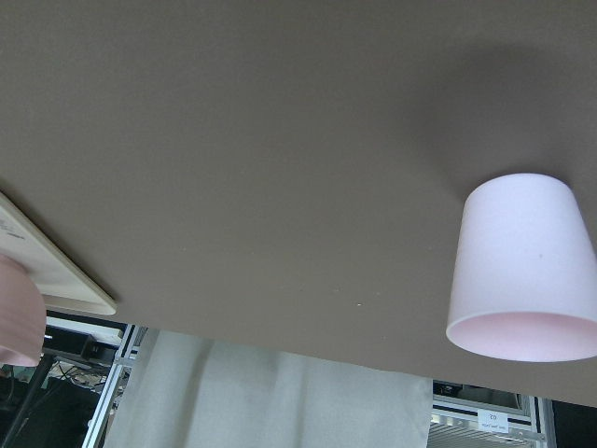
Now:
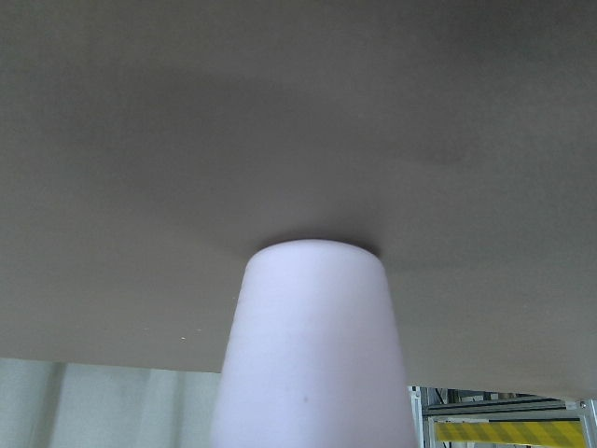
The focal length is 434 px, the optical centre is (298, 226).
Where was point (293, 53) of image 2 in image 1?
[562, 30]
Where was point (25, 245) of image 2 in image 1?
[313, 187]
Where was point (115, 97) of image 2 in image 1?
[450, 63]
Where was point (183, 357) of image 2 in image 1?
[342, 336]
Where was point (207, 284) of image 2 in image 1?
[419, 227]
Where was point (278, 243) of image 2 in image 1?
[494, 178]
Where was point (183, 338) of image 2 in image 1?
[359, 304]
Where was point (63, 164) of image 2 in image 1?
[389, 113]
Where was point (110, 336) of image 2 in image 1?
[300, 300]
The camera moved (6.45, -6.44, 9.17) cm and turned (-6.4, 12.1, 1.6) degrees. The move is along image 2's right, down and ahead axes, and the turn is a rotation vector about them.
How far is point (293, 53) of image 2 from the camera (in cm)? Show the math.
In image 1: (562, 30)
Lens distortion: small
Without the rotation = (562, 30) rotated by (6.4, -12.1, -1.6) degrees = (454, -15)
Disparity in x = 454 − 293 = 161 px
Pixels from centre = 454 − 298 = 156 px
Depth = (focal length × move right − pixels from centre × move ahead) / disparity = (434 × 6.45 − 156 × 9.17) / 161 = (2799.3 − 1430.52) / 161 = 1368.78 / 161 = 8.5 cm
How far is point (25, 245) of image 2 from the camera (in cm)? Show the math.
In image 1: (313, 187)
Lens distortion: small
Without the rotation = (313, 187) rotated by (6.4, -12.1, -1.6) degrees = (218, 137)
Disparity in x = 218 − 25 = 193 px
Pixels from centre = 218 − 298 = -80 px
Depth = (focal length × move right − pixels from centre × move ahead) / disparity = (434 × 6.45 − (-80) × 9.17) / 193 = (2799.3 − (-733.6)) / 193 = 3532.9 / 193 = 18.3 cm
